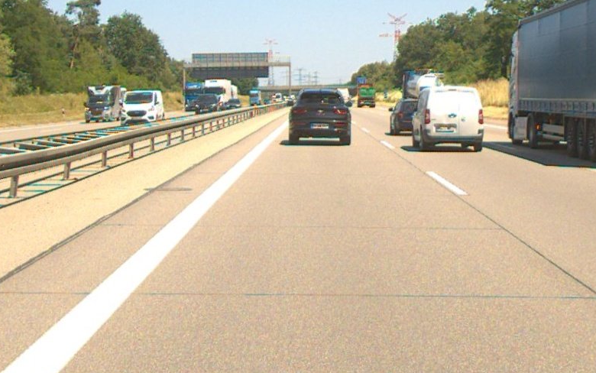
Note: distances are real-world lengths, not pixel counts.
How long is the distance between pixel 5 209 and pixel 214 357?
10.4 m

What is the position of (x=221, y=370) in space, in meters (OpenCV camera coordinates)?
(-0.43, 0.99, 7.12)

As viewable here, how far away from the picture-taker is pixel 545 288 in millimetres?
10189

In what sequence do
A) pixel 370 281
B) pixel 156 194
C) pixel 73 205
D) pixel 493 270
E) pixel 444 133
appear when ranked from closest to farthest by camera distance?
pixel 370 281 → pixel 493 270 → pixel 73 205 → pixel 156 194 → pixel 444 133

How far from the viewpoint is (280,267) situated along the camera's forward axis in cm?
1127

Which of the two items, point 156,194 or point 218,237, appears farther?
point 156,194

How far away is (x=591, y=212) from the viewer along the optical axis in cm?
1674

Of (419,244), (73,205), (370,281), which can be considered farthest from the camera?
(73,205)

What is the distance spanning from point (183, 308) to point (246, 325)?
0.80 meters

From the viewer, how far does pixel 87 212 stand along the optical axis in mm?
16411

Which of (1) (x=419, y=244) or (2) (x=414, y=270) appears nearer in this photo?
(2) (x=414, y=270)

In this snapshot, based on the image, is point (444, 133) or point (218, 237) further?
point (444, 133)

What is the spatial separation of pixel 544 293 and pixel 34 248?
543 centimetres

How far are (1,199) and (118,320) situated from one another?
10.7 m

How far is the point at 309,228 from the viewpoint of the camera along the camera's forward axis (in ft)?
48.0

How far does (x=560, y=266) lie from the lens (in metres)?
11.5

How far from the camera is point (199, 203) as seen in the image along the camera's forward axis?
17819 millimetres

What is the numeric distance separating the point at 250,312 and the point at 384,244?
14.3ft

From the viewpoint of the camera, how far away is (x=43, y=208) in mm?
17200

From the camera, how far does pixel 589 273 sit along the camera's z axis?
11.1 meters

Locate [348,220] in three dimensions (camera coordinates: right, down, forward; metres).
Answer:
(0.63, 0.41, 15.52)

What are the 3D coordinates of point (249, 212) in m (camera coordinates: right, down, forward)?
(-0.64, 0.33, 16.50)

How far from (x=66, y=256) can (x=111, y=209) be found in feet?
16.4
